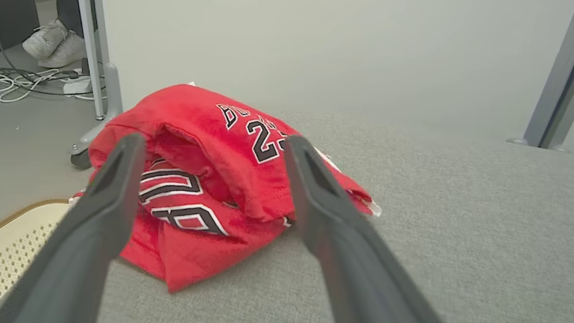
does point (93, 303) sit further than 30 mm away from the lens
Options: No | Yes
Yes
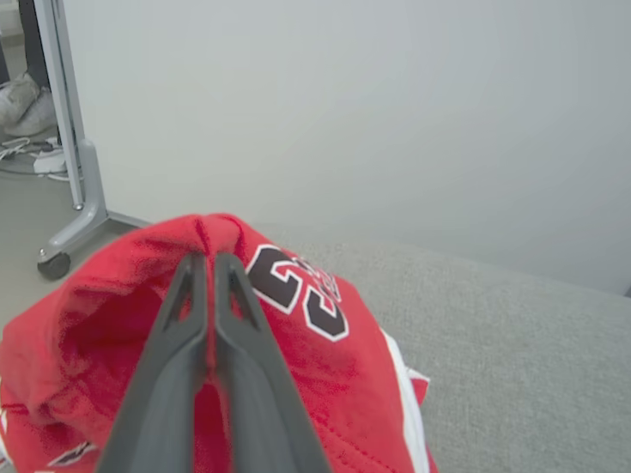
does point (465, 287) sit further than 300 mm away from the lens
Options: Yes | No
Yes
